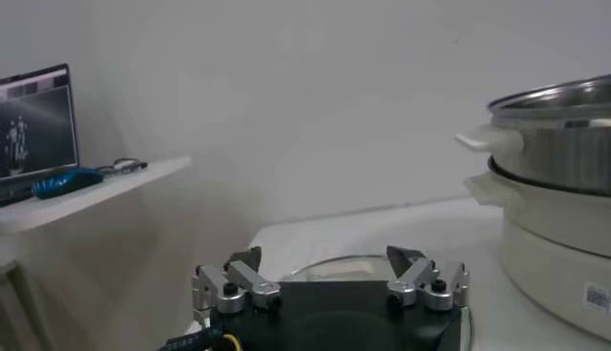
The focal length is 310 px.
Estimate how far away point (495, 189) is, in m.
0.339
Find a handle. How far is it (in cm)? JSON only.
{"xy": [497, 140], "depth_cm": 30.9}
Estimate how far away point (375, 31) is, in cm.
63.1
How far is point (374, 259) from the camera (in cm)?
50.6
